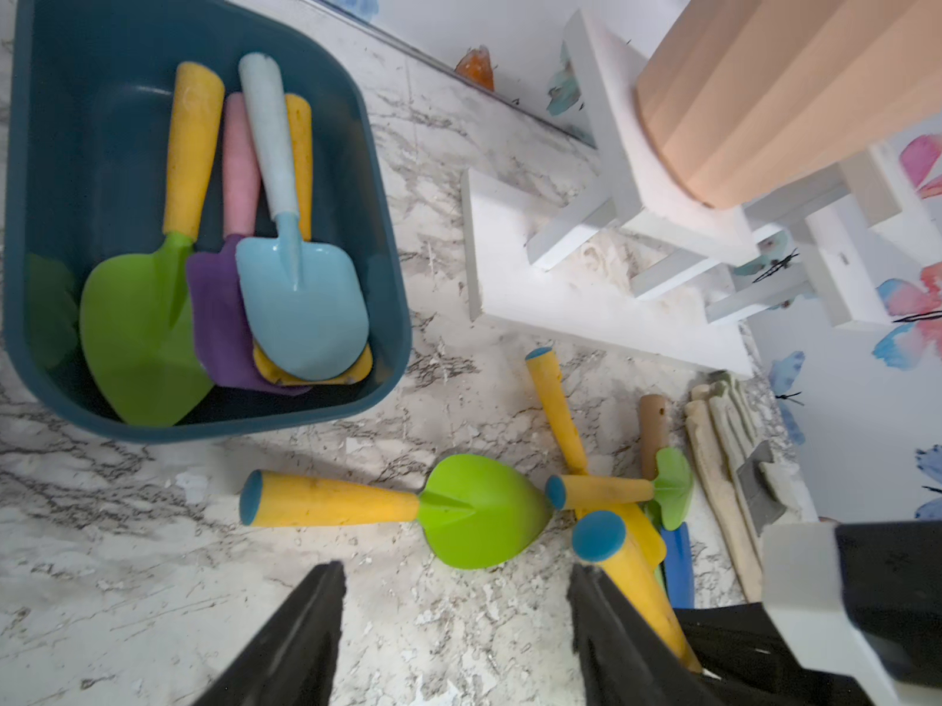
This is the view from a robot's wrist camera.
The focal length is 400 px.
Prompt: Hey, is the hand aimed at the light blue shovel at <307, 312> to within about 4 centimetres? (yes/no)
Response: No.

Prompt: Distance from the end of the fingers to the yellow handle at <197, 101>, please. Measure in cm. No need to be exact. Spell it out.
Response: Twenty-nine centimetres.

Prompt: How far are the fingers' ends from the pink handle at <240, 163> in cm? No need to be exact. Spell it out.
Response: Twenty-seven centimetres.

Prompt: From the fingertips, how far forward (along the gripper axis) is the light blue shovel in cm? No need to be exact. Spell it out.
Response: Seventeen centimetres.

